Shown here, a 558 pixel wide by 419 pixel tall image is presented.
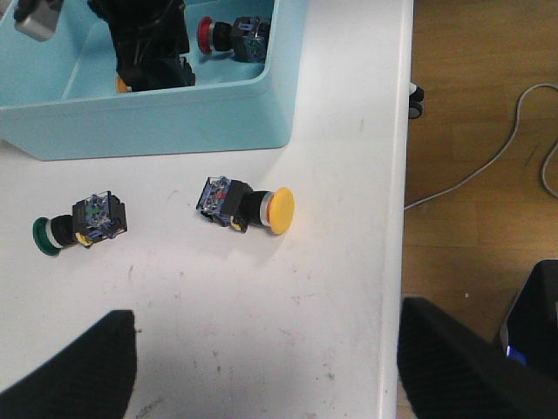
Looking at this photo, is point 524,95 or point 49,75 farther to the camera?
point 524,95

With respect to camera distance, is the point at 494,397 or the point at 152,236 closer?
the point at 494,397

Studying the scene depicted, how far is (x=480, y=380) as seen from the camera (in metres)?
0.08

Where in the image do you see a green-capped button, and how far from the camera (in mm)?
(81,225), 363 mm

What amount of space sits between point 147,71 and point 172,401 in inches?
10.06

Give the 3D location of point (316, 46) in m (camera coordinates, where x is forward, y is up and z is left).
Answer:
(0.414, 0.139, -0.036)

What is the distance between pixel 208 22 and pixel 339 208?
0.764 feet

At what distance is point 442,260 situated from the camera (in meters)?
1.11

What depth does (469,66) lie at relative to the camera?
133.2 centimetres

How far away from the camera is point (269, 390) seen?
11.20 inches

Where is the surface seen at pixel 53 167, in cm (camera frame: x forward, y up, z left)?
(44.3, 2.5, 23.1)

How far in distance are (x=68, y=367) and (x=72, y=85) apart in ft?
1.61

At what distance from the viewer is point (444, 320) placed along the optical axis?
96 millimetres

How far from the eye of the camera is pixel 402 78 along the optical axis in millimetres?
373

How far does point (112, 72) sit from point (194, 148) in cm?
18.6

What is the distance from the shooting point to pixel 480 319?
1.03 m

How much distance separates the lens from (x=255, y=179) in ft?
1.20

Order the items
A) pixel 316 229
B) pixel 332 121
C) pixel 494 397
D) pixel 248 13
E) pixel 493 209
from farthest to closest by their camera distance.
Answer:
pixel 493 209 > pixel 248 13 > pixel 332 121 > pixel 316 229 > pixel 494 397
